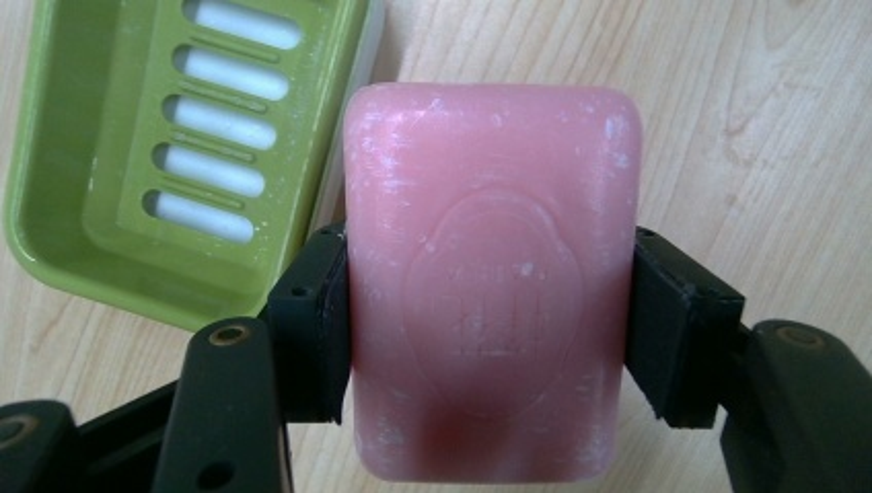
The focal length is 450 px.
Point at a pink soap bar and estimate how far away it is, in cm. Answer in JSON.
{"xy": [492, 169], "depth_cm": 6.6}
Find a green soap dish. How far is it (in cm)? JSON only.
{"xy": [186, 91], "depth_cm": 15.2}
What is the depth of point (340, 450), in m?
0.183
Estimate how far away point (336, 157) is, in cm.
13.8
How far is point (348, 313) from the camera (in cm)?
7.7
